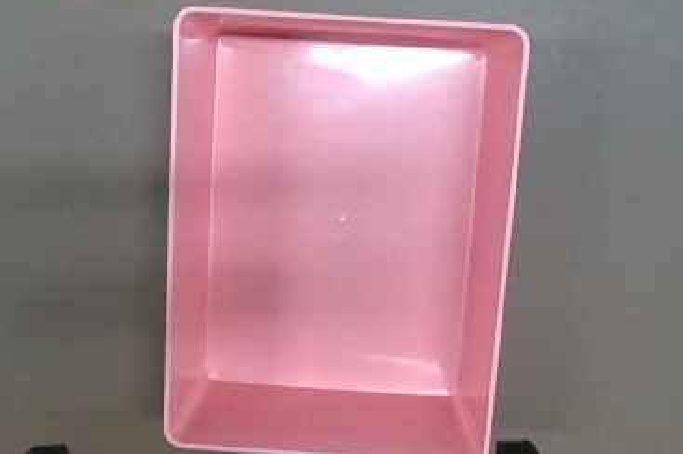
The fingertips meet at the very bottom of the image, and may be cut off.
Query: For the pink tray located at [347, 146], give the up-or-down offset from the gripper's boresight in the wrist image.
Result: Up: 4.6 centimetres.
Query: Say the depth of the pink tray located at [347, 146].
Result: About 60.2 centimetres.
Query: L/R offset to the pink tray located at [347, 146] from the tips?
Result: Right: 2.7 centimetres.
